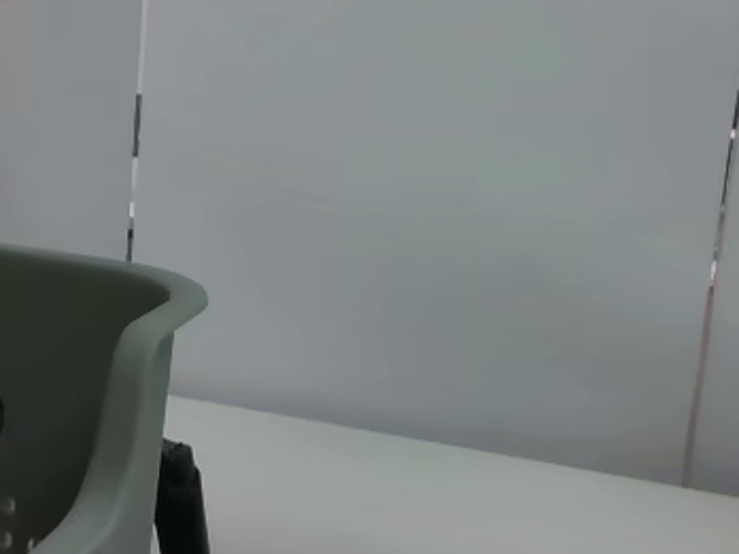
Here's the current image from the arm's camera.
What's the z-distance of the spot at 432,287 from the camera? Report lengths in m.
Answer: 0.839 m.
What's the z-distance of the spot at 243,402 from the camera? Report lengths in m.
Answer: 0.878 m.
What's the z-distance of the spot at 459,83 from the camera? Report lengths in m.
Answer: 0.813 m.
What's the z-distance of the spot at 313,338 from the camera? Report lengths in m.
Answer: 0.861 m.
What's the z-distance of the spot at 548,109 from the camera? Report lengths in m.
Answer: 0.805 m.
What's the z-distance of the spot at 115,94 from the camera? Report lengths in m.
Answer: 0.858 m.
